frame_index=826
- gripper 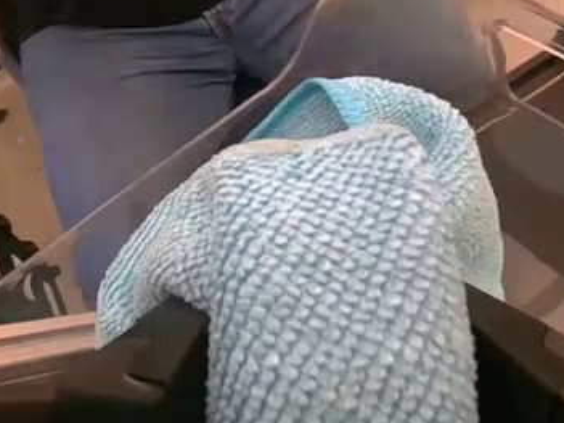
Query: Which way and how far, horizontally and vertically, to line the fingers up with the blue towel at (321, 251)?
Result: 0.2in to the left, 0.8in up.
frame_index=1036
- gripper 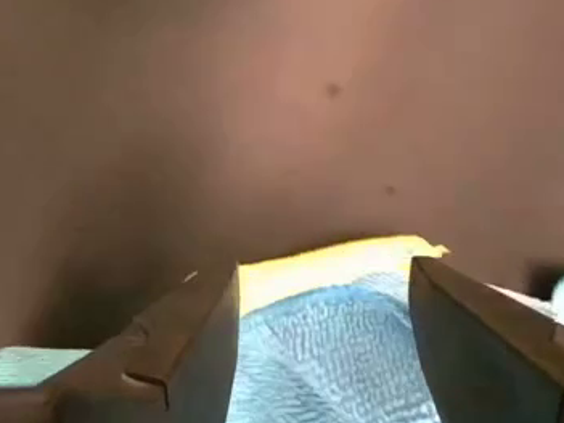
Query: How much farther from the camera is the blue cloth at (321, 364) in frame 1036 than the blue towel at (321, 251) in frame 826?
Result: 3.5in.
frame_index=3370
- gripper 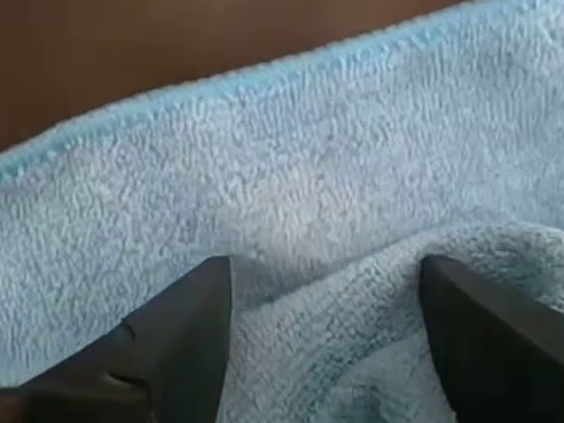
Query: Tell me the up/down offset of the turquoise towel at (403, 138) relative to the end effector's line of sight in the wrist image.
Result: 1.1in up.
